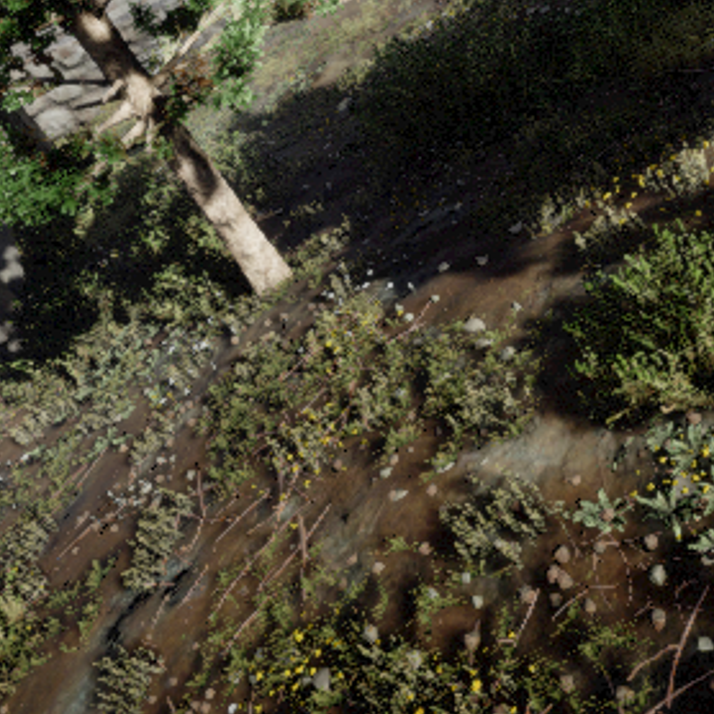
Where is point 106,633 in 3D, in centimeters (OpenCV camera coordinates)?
(-149, 167, 546)

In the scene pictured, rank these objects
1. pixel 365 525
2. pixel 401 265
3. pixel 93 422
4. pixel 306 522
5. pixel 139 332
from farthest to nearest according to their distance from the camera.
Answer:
pixel 139 332 → pixel 93 422 → pixel 401 265 → pixel 306 522 → pixel 365 525

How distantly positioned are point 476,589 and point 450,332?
1865mm

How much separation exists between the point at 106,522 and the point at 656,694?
14.7 feet

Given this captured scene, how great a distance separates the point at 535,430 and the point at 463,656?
1201 mm

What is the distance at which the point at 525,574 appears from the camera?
3.95 metres

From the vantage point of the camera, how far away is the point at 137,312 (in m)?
9.77

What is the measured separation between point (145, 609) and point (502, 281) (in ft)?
9.96

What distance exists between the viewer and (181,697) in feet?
15.5

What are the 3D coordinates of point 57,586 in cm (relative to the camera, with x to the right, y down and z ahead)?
(-206, 159, 629)

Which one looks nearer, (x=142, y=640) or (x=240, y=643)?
(x=240, y=643)

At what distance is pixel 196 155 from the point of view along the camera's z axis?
6884 millimetres

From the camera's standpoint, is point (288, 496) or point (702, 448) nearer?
point (702, 448)

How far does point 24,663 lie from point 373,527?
2.63 metres

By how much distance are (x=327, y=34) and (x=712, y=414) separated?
10741mm

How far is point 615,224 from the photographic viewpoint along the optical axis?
16.3ft

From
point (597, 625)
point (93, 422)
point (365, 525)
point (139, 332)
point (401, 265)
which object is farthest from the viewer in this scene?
point (139, 332)

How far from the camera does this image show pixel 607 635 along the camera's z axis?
11.3ft

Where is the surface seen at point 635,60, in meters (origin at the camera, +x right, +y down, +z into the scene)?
(2.24, -2.38, 6.17)

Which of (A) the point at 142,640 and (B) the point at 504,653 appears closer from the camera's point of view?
(B) the point at 504,653

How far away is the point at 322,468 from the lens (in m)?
5.27

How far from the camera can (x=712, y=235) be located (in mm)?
4132

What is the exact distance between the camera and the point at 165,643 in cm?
502
